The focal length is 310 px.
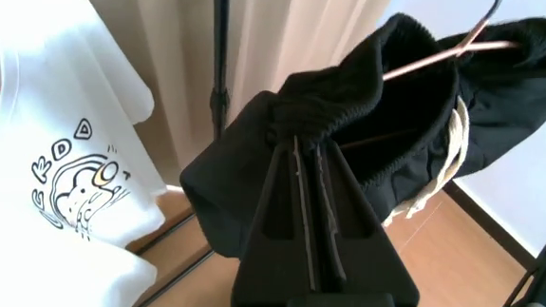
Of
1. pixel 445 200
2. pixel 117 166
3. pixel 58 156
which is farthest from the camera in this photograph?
pixel 445 200

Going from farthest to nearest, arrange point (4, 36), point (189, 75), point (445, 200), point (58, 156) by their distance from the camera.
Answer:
point (445, 200) > point (189, 75) > point (58, 156) > point (4, 36)

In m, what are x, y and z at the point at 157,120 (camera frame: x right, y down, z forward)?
(-0.290, -0.084, 0.791)

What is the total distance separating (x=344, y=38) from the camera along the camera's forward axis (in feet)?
4.316

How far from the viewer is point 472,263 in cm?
133.6

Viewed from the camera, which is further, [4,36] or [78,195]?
[78,195]

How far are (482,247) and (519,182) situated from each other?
1.248 feet

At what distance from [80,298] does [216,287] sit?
2.231 feet

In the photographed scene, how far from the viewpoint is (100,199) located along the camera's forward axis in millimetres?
588

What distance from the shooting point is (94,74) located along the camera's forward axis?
47.3cm

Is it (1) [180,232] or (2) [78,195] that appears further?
(1) [180,232]

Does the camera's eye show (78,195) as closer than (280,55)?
Yes

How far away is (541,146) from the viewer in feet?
3.468

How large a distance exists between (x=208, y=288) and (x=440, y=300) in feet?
3.076

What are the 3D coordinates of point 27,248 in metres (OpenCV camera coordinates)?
(-0.277, 0.107, 0.354)

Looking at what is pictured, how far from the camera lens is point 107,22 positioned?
0.510m

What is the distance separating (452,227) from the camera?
140.6 cm

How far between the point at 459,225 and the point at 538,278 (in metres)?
1.149

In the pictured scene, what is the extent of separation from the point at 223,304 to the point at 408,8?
1357 mm

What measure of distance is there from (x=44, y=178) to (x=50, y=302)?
0.172 meters

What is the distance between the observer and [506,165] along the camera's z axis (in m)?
1.194

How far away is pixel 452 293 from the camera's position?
1.260m

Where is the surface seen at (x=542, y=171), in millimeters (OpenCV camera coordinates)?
(991, 66, 1098)
